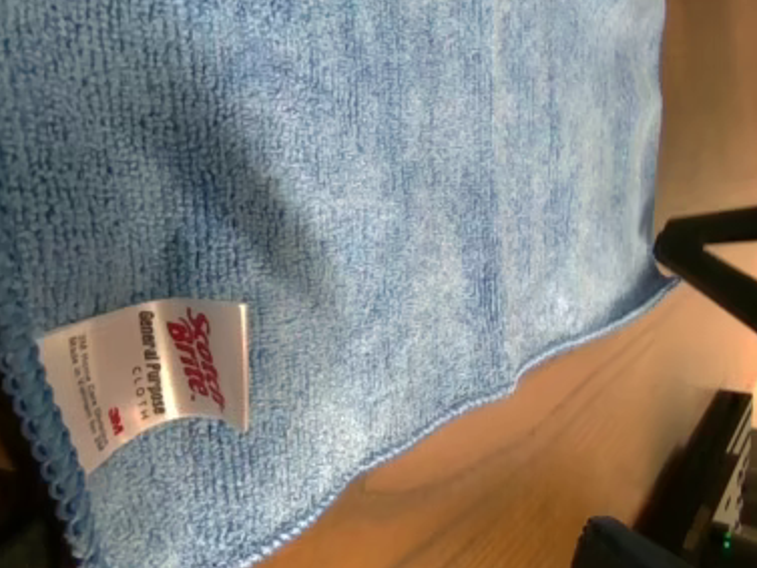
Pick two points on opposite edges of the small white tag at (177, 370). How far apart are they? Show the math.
Actual size ≈ 2.8 cm
Edge pixels: (57, 403), (245, 352)
Apparent size = √((245 - 57)² + (403 - 352)²) = 195 px
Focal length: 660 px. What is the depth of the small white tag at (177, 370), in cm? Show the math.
Distance = focal length · actual size / apparent size = 660 · 2.8 / 195 = 9.5 cm
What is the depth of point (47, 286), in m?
0.088
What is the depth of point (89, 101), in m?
0.095
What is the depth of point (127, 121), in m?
0.100
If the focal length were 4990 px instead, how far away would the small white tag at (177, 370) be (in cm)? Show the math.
Distance = focal length · actual size / apparent size = 4990 · 2.8 / 195 = 71.7 cm
